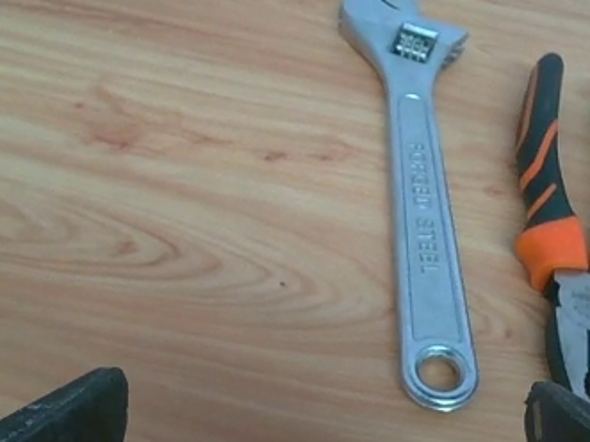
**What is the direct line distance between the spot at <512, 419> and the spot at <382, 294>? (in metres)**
roughly 0.066 m

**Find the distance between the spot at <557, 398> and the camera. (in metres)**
roughly 0.126 m

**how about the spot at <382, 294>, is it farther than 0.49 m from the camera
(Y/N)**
N

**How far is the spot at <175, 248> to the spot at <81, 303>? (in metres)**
roughly 0.041 m

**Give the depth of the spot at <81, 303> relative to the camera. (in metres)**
roughly 0.252 m

